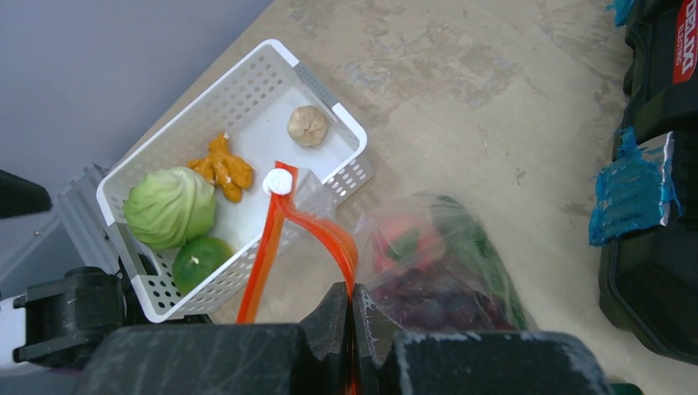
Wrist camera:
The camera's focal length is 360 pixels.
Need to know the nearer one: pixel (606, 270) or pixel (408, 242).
pixel (606, 270)
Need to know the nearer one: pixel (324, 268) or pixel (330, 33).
pixel (324, 268)
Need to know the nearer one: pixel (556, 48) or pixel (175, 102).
pixel (556, 48)
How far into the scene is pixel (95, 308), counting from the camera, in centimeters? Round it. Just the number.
34
